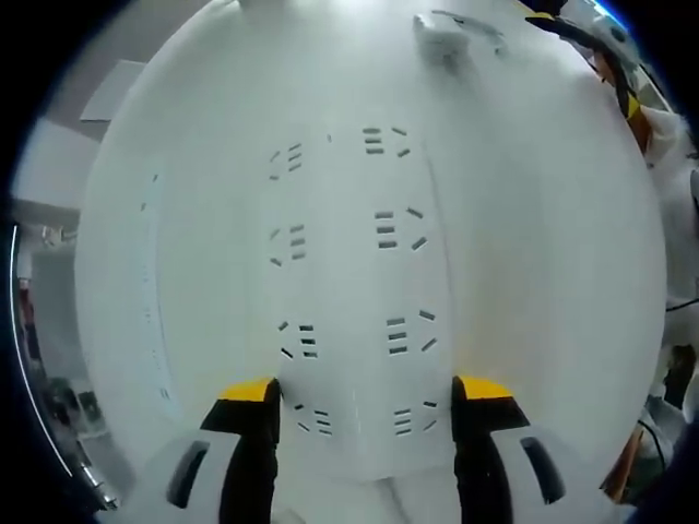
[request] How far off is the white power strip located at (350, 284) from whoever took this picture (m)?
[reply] roughly 0.098 metres
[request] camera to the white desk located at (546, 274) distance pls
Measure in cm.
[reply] roughly 11.3 centimetres
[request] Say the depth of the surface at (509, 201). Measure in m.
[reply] roughly 0.117 metres
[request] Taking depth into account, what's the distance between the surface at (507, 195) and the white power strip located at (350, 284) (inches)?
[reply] roughly 4.4 inches
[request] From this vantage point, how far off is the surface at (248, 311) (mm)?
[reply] roughly 132 millimetres
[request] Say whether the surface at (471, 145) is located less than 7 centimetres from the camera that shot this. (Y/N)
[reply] N
